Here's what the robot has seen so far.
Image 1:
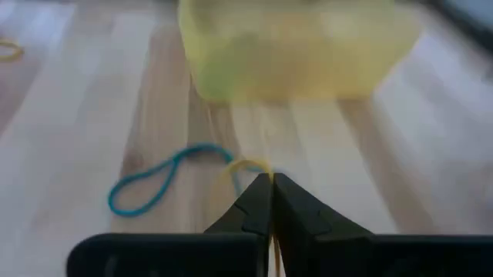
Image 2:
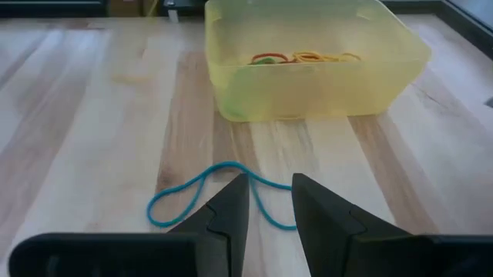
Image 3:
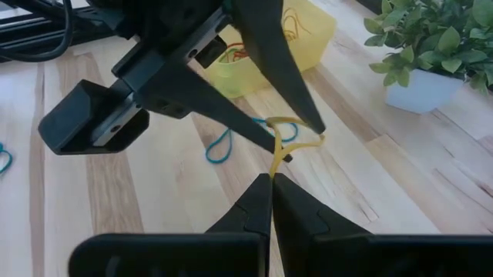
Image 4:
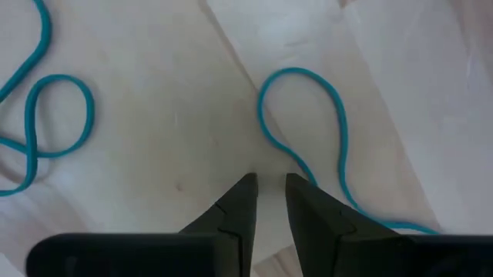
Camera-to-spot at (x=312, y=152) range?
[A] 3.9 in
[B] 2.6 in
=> A
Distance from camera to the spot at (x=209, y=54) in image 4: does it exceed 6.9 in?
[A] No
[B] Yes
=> A
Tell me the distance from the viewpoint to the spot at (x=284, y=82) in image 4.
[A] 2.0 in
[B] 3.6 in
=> B
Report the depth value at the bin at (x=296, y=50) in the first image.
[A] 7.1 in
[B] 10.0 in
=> A
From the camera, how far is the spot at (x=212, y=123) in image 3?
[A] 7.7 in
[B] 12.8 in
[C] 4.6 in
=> B
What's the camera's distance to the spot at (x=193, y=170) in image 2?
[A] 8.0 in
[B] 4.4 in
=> A
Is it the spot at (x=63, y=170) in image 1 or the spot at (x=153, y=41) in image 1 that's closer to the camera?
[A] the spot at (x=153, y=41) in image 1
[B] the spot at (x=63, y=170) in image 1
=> B
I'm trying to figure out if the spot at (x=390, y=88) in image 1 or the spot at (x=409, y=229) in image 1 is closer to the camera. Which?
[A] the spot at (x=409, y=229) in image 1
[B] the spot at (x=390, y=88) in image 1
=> A
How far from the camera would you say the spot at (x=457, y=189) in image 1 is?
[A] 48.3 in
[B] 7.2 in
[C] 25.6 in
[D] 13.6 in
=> B
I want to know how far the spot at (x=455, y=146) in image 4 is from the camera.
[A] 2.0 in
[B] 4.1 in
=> B
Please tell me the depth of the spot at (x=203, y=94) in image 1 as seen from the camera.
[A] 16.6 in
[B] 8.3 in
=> B
